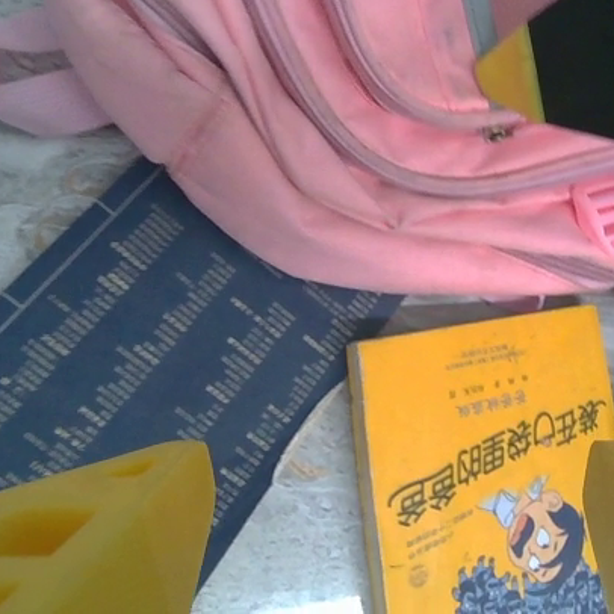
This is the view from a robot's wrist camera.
Where along the depth axis is the yellow book, counting from the camera? Roughly is fine. Write numbers in words. Twenty-eight centimetres
Does aligning the hand with the dark blue printed sheet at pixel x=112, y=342 involve moving right? No
What's the along-axis gap between the gripper tips and the dark blue printed sheet? Roughly is fine. Write numbers in words. Thirteen centimetres
The student bag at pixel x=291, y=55 - right of the hand or not? No
Is the yellow book rightward of where the gripper currently is? Yes
In the image seen by the wrist camera, must the arm shift upward or downward to aim at the student bag? Up
